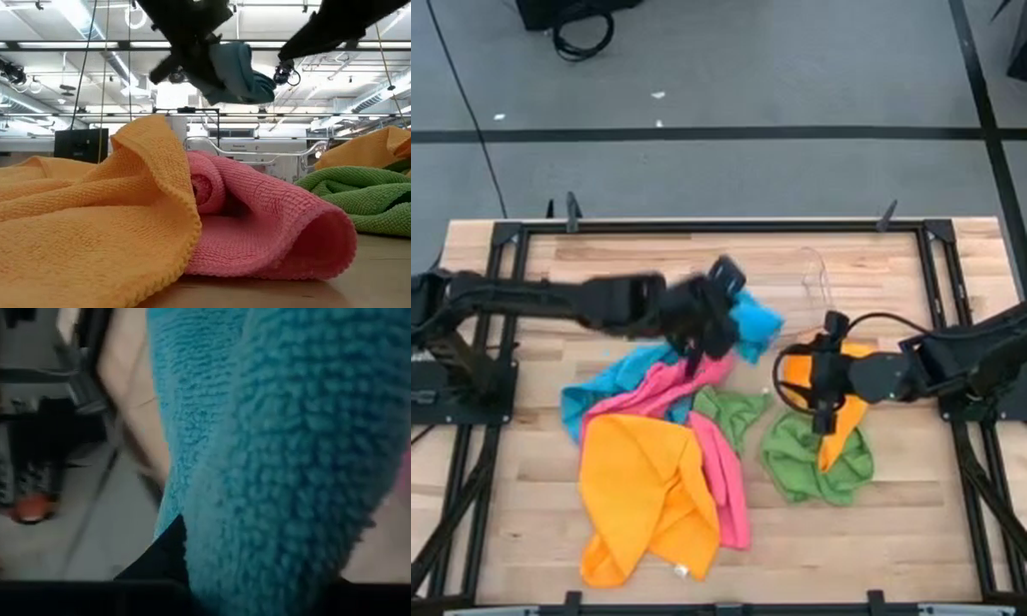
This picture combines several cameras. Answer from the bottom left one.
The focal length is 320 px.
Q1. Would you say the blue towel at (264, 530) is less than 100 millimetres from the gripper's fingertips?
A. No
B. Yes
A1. B

